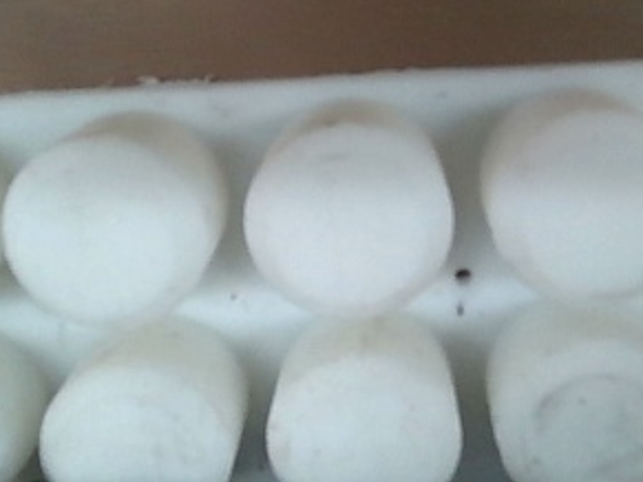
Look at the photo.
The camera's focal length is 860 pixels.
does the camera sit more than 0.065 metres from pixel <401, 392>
Yes
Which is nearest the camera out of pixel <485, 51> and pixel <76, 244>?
Pixel <76, 244>
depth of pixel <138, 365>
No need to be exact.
0.11 metres
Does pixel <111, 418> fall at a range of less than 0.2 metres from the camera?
Yes
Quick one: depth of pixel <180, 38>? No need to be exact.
0.13 metres
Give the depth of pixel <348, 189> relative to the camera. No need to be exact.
0.10 metres
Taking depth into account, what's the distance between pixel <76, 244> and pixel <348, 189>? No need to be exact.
0.03 metres
